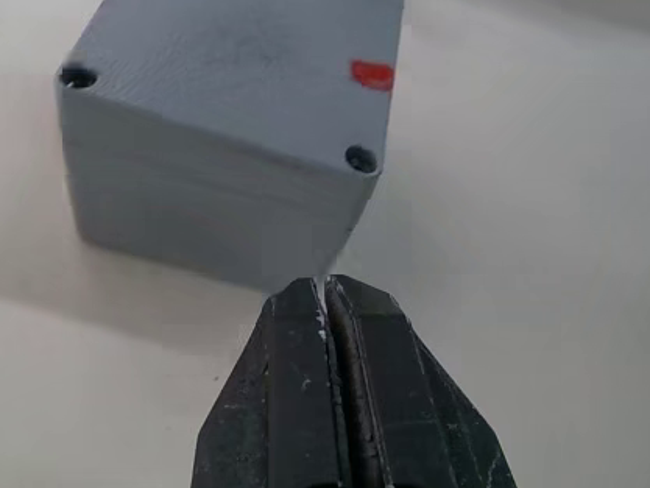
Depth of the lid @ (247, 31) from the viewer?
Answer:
14.8 cm from the camera.
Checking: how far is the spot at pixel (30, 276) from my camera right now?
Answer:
The depth is 15.9 cm.
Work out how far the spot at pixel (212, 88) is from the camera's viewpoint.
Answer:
The depth is 13.2 cm.
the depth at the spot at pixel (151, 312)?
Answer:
Maybe 16.4 cm.
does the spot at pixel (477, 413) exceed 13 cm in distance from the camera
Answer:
no
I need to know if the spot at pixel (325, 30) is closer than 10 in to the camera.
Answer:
yes
